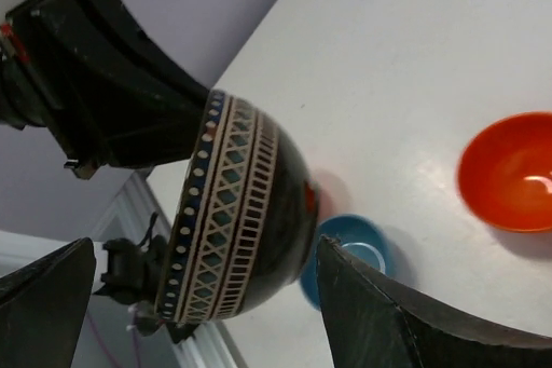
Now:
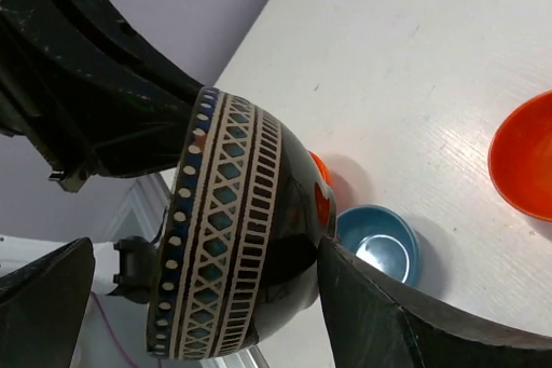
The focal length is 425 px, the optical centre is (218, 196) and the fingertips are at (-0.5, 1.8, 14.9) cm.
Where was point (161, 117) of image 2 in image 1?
[170, 115]
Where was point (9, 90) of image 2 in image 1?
[37, 84]
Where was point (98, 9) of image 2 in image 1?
[120, 18]
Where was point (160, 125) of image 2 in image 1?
[168, 122]
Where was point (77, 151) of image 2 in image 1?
[91, 142]
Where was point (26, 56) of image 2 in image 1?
[56, 55]
